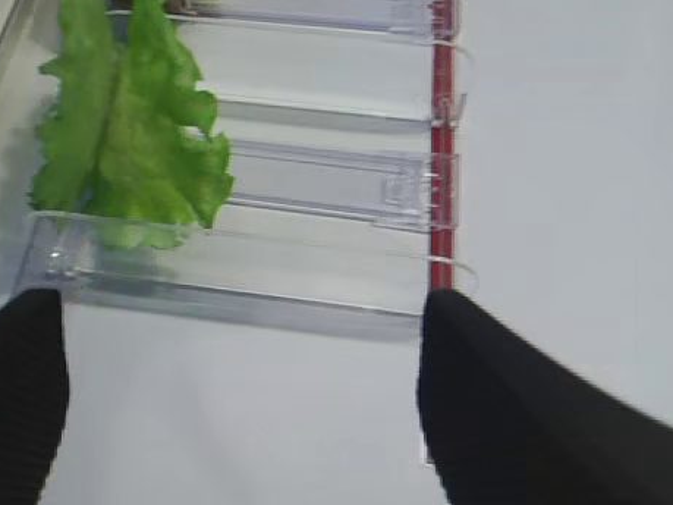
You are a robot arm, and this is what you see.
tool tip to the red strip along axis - 9.0 inches
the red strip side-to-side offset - 3.8 inches to the right
